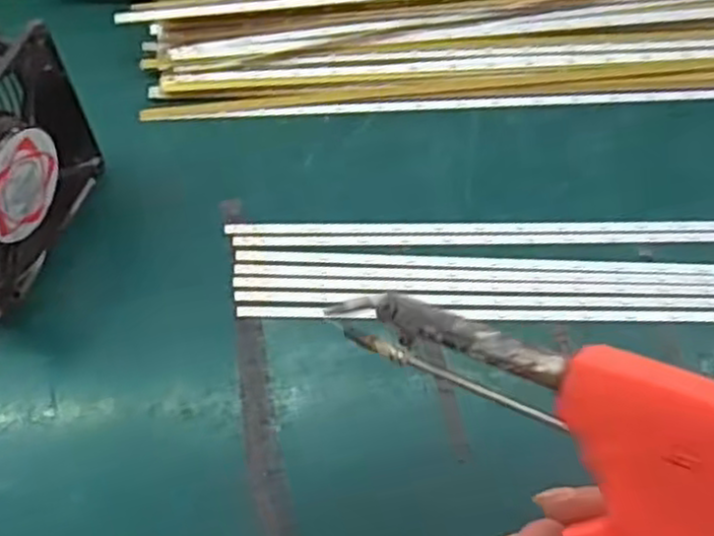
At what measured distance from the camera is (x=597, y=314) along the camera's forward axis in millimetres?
452

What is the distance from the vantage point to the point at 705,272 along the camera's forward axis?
1.538 feet

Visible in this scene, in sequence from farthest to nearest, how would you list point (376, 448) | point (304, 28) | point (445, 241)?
point (304, 28) → point (445, 241) → point (376, 448)

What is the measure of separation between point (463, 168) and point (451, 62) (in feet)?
0.243

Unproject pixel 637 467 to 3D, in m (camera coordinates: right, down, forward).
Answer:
(0.093, 0.067, 0.248)

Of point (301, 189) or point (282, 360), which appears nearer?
point (282, 360)

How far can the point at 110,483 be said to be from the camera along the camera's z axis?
1.262 ft

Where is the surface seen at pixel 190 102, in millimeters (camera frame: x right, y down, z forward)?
(-107, -102, 498)

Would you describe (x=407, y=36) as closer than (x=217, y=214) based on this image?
No

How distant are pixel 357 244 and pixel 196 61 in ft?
0.532

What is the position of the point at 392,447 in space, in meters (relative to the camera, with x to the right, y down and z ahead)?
(0.020, 0.102, 0.415)

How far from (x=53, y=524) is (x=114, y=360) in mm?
96

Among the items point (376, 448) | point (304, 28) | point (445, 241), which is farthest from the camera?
point (304, 28)

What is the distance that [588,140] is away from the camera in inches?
20.17

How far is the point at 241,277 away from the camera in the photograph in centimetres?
44.5

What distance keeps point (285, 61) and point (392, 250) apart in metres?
0.147

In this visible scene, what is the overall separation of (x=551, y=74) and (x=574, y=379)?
0.311 m

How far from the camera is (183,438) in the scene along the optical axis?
398 millimetres

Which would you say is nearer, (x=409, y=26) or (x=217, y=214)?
(x=217, y=214)

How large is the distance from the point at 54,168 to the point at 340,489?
23.5 cm

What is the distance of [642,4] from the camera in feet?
1.756

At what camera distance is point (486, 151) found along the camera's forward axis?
49.9cm

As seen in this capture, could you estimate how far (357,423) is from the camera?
41.5 cm
